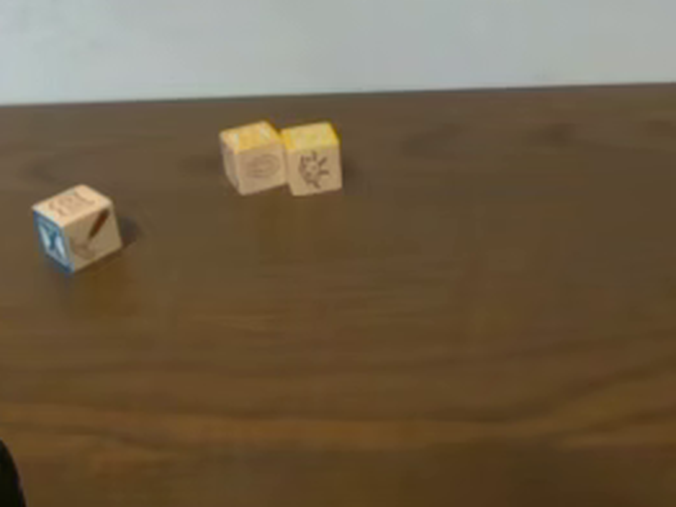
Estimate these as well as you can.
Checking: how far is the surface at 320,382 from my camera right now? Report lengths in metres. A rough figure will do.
approximately 0.36 meters
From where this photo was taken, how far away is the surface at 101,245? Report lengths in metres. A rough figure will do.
approximately 0.44 meters
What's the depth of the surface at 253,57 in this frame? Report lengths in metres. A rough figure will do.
approximately 0.59 meters
